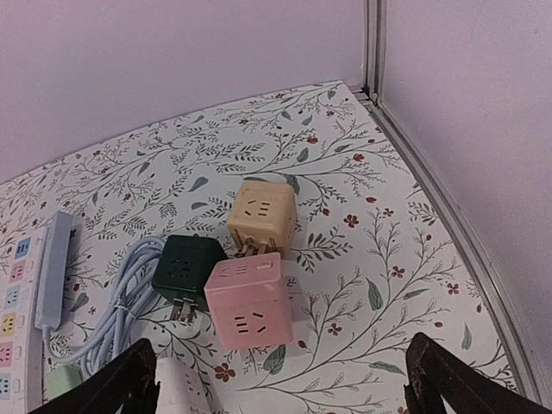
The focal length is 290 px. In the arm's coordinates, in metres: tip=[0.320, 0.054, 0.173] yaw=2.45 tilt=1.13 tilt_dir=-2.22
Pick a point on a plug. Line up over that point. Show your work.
Plug: at (188, 259)
Where the gripper would land: (295, 388)
Gap right in the image ≈ -0.090 m
Gap up in the image ≈ 0.106 m
Image right, in the arm's axes = (cos(yaw), sin(yaw)) = (cos(2.45), sin(2.45)) = (-0.770, 0.638)
Image up, in the arm's axes = (-sin(yaw), cos(yaw)) = (-0.638, -0.770)
Move = gap right × image right + gap up × image up = -0.090 × (-0.770, 0.638) + 0.106 × (-0.638, -0.770) = (0.002, -0.139) m
Goal = tip + move = (0.320, 0.054) + (0.002, -0.139) = (0.322, -0.085) m
Distance to move = √(0.002² + (-0.139)²) = 0.139 m
Lined up to begin with (within 0.02 m)? 0.139 ≥ 0.02, so no
